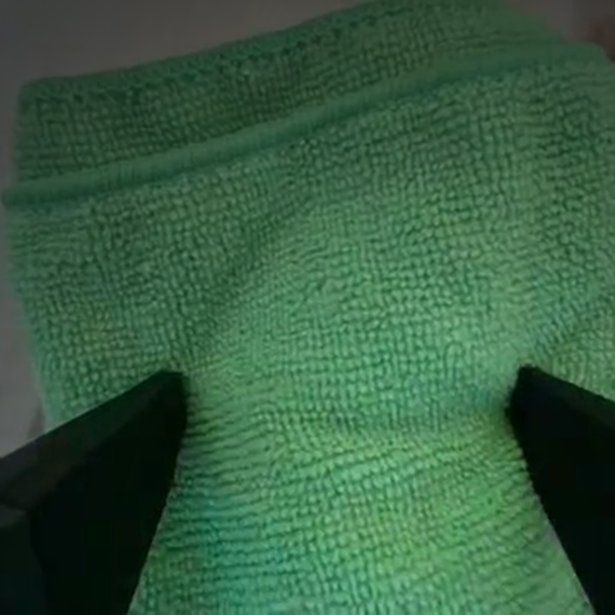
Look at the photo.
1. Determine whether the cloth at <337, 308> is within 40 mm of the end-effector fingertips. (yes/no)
yes
